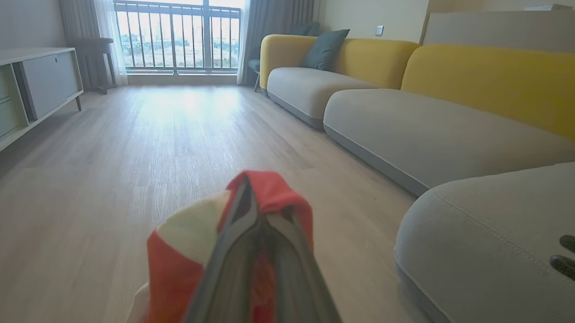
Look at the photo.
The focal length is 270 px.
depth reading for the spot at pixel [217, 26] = 3.29 m
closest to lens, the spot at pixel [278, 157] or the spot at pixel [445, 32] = the spot at pixel [278, 157]
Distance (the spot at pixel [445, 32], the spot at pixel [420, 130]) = 1.15 m
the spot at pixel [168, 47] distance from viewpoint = 3.20 m
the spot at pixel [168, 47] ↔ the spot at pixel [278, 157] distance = 2.58 m
